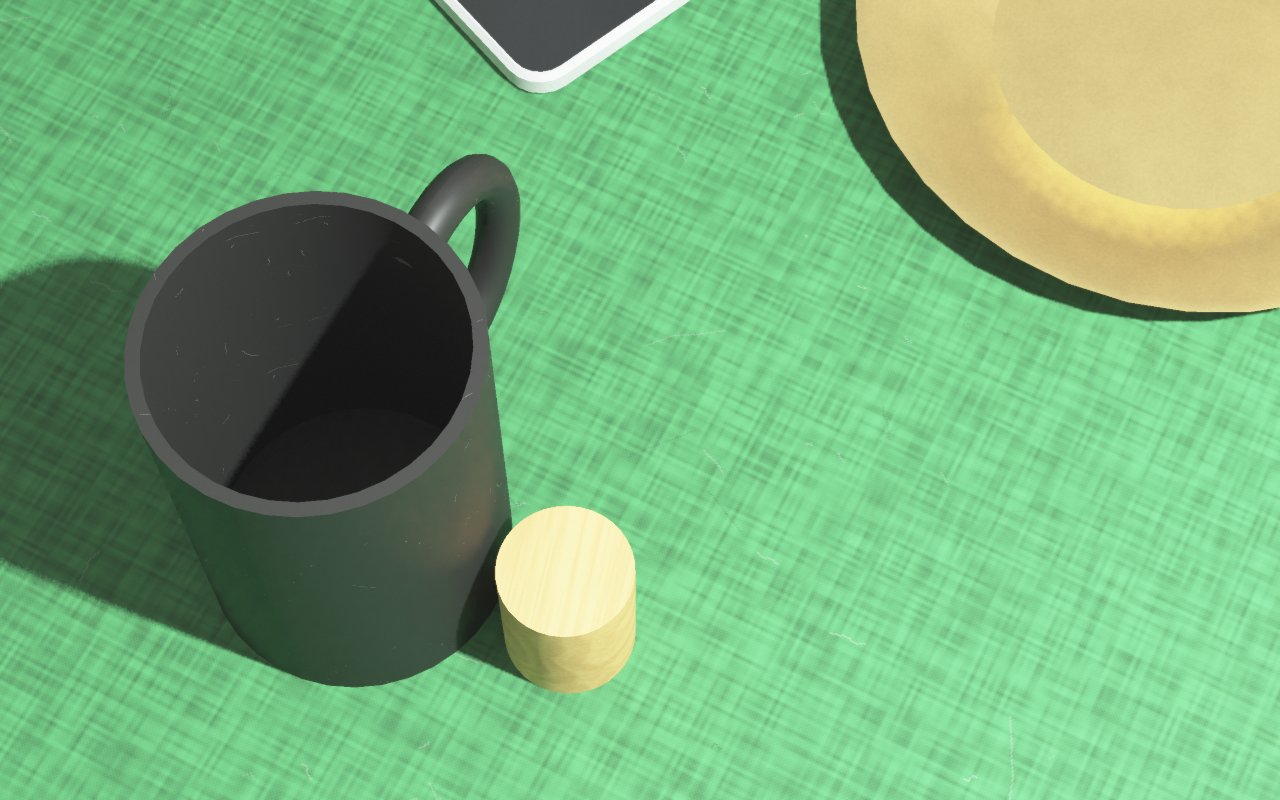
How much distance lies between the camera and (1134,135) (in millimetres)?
591

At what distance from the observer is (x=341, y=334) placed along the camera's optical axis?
0.525 meters

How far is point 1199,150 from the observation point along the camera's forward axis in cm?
59.0

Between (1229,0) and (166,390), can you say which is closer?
(166,390)

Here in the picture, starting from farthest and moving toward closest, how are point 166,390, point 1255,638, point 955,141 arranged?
point 955,141 → point 1255,638 → point 166,390

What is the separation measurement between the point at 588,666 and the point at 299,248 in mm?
111

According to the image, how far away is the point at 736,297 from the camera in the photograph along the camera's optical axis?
0.577m

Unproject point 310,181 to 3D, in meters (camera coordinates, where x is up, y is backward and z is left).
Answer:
(0.054, -0.590, 0.081)

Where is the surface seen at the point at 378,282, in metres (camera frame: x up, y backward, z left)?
(0.025, -0.500, 0.055)

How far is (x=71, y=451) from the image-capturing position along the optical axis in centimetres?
55.9

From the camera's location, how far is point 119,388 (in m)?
0.566

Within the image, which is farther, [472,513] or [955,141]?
[955,141]

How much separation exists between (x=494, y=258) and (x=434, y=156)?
0.069 meters

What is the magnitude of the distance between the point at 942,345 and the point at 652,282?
71 millimetres

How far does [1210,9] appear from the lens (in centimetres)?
60.7

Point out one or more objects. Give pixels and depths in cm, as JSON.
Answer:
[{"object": "cylinder", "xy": [567, 598], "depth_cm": 50.4}]

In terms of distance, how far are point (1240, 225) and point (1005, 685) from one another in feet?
0.426

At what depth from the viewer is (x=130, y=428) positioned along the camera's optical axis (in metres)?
0.562
